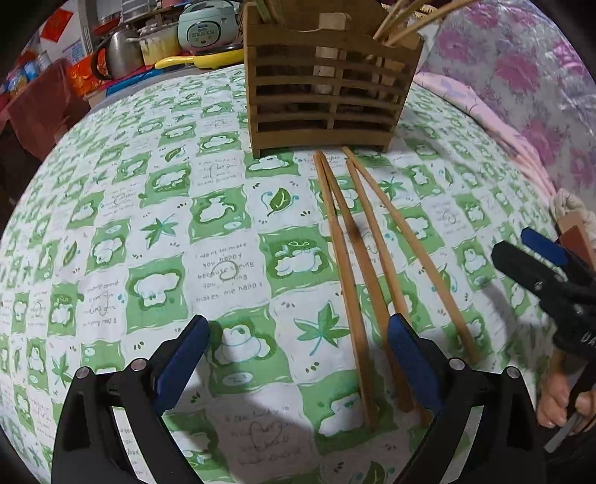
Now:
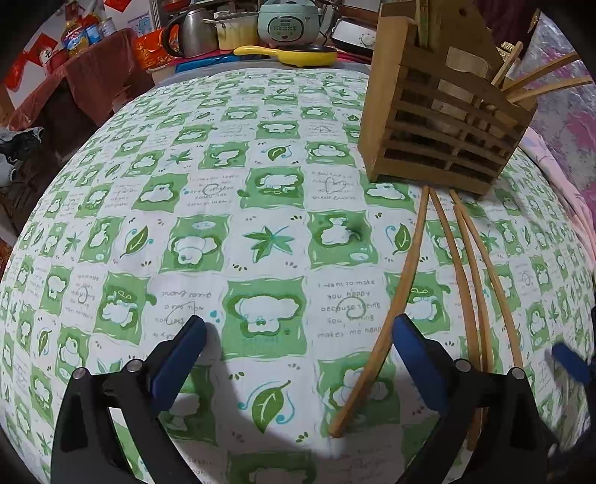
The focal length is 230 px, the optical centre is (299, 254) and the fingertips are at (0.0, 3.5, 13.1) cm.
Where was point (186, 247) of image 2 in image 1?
[101, 249]
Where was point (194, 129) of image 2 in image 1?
[111, 150]
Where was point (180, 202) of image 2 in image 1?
[98, 215]
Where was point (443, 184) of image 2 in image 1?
[332, 143]
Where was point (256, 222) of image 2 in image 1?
[150, 217]
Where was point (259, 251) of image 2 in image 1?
[150, 240]
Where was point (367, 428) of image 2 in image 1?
[256, 388]
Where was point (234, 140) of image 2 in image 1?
[141, 152]
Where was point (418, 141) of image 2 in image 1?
[290, 108]
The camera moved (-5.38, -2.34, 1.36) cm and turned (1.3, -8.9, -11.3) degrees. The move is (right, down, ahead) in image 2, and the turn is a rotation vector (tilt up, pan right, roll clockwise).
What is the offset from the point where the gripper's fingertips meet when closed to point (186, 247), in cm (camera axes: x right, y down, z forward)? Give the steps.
In image 1: (101, 249)
Lens distortion: too large to triangulate
Estimated depth: about 13.6 cm
Right of the camera: about -7.3 cm
Down from the camera: about -0.5 cm
From the fingertips = (right, down, depth) - fingertips = (-7.3, -0.5, 13.6) - (0.0, 3.5, 13.1) = (-7.3, -4.0, 0.5) cm
Would the fingertips close on that exact spot? no
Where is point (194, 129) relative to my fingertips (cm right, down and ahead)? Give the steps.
In image 1: (111, 150)
Lens distortion: too large to triangulate
Estimated depth: about 21.6 cm
Right of the camera: about -12.0 cm
Down from the camera: about -14.3 cm
From the fingertips = (right, down, depth) - fingertips = (-12.0, -14.3, 21.6) - (0.0, 3.5, 13.1) = (-12.0, -17.8, 8.5) cm
Would the fingertips close on that exact spot? no
